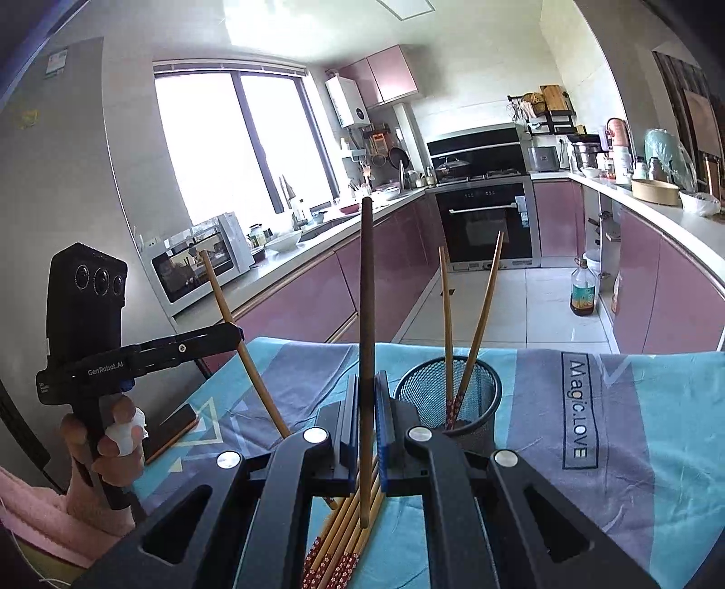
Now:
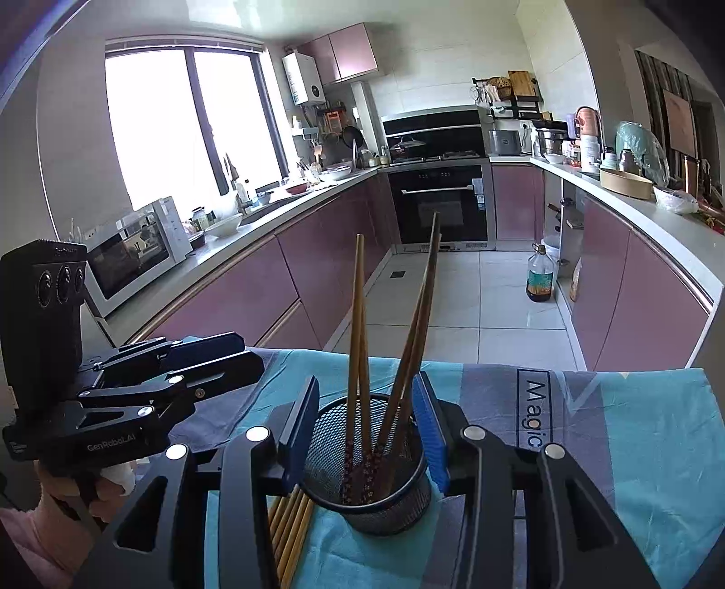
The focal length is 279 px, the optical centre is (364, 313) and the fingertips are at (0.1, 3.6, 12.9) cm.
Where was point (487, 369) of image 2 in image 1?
[538, 352]
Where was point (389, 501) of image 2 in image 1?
[474, 424]
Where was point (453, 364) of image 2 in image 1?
[509, 350]
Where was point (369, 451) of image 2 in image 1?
[452, 399]
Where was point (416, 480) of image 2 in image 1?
[492, 412]
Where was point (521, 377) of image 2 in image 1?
[565, 358]
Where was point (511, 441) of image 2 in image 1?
[559, 407]
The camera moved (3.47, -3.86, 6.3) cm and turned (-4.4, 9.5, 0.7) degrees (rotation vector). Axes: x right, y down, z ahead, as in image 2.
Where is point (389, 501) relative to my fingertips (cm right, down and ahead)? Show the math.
Same point in image 1: (474, 424)
Lens distortion: too large to triangulate
Depth ≈ 12.4 cm
Right of the camera ≈ 1.3 cm
Down from the camera ≈ 10.0 cm
Offset = (right, down, depth) − fingertips = (1.3, 10.0, 12.4) − (0.1, 3.6, 12.9) = (1.2, 6.4, -0.5) cm
Between the fingers? no
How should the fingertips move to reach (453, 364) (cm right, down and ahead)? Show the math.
Same point in image 1: (509, 350)
Lens distortion: large, but it has little effect on this depth
Corrected for the turn = (509, 350) rotated by (4.4, -9.5, -0.7) degrees = (454, 325)
Disparity in y = 325 − 364 = -39 px
Pixels from centre = 325 − 313 = 12 px
Depth = (focal length × move down − pixels from centre × move ahead) ÷ disparity = (279 × (-3.86) − 12 × 6.3) ÷ (-39) = (-1076.94 − 75.6) ÷ (-39) = -1152.54 ÷ (-39) = 29.6 cm
Right of the camera ≈ 10.0 cm
Down from the camera ≈ 5.6 cm
Offset = (right, down, depth) − fingertips = (10.0, 5.6, 29.6) − (0.1, 3.6, 12.9) = (9.9, 2.0, 16.7) cm
Between the fingers? no
